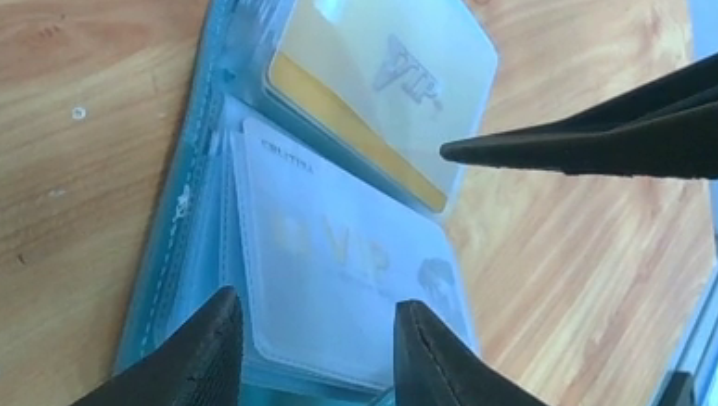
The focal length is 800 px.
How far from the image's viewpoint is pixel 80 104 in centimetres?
15.4

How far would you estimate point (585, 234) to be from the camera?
0.392 metres

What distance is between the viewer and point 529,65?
0.343 meters

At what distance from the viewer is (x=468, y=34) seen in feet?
0.801

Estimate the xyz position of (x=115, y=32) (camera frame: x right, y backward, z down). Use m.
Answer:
(-0.050, -0.162, -0.035)

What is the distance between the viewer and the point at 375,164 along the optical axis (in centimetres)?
21.2

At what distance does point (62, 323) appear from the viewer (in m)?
0.148

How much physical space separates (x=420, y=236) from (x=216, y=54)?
0.249 ft

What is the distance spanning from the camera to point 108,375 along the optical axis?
0.157 meters

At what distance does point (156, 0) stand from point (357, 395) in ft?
0.320

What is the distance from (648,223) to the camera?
0.485m

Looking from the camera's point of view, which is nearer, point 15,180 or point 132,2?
point 15,180

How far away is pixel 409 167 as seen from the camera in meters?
0.223

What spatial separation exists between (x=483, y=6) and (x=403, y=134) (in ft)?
0.359

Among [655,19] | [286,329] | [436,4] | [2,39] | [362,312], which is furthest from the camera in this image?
[655,19]

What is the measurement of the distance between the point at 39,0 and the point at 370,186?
0.305ft

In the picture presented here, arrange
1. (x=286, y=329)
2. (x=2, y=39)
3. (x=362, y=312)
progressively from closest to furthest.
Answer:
(x=2, y=39), (x=286, y=329), (x=362, y=312)

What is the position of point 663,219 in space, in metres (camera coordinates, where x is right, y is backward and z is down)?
(0.191, -0.513, 0.011)

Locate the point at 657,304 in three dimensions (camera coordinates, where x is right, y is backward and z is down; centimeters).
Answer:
(18.3, -50.0, 6.3)

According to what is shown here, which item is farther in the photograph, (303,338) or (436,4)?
(436,4)

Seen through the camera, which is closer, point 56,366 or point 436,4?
point 56,366

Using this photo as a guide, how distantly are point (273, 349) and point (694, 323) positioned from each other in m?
0.496

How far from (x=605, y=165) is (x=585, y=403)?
10.18 inches
